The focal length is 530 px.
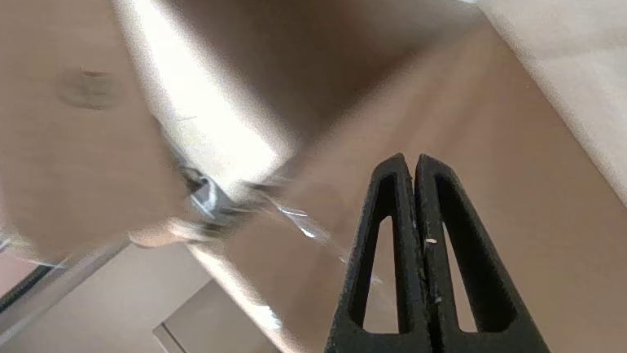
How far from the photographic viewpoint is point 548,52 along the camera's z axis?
0.616ft

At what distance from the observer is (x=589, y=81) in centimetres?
18.1

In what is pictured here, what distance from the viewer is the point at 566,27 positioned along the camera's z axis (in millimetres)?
174

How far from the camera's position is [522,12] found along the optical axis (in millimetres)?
184
